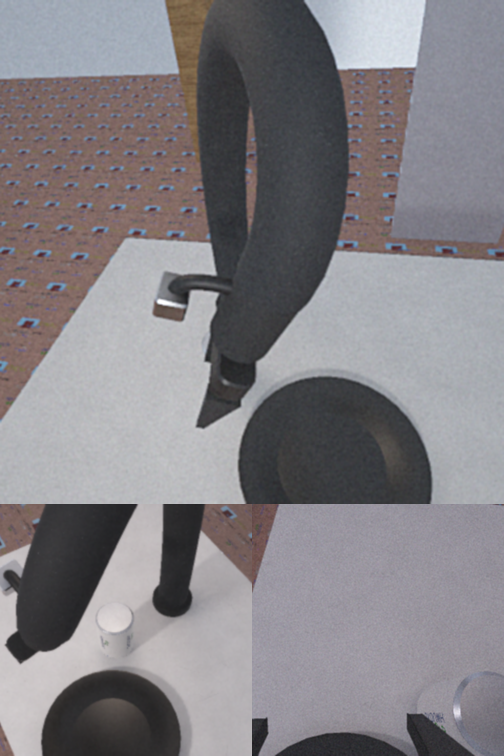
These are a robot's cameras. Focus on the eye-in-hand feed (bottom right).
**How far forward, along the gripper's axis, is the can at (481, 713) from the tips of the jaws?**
93 mm

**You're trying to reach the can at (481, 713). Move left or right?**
right

